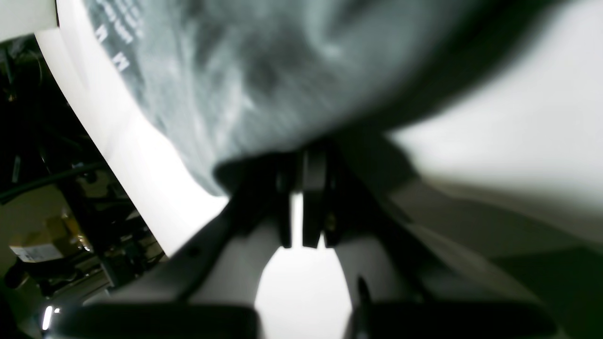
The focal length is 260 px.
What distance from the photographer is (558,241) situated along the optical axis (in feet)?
0.215

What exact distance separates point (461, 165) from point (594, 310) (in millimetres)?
51

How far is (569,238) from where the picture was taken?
6.4 centimetres

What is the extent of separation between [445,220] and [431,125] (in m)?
0.032

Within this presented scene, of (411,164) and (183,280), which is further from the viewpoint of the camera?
(411,164)

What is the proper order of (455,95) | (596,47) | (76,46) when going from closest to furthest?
(596,47)
(455,95)
(76,46)

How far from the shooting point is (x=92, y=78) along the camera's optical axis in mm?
306

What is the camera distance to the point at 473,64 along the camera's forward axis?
6.2 cm

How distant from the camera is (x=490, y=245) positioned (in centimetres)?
7.7

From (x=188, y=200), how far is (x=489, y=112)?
25.0 cm

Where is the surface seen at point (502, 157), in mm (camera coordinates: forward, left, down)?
(66, -51, -4)

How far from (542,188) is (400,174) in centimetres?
3.7

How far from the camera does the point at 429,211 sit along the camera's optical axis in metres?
0.087

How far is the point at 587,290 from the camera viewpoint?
65 mm

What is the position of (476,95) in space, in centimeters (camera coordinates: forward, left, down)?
(6.5, -4.3, -2.0)

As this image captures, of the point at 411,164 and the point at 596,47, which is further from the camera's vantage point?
the point at 411,164

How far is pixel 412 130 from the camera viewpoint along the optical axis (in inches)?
3.12

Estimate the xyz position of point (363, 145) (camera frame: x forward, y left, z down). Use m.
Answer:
(0.092, -0.020, -0.009)

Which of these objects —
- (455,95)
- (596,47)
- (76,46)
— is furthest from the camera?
(76,46)

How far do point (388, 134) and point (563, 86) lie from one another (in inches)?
1.65

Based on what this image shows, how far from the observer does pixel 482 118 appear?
0.216ft

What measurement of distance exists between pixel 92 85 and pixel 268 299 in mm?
343

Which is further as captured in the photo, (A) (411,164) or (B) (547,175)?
(A) (411,164)
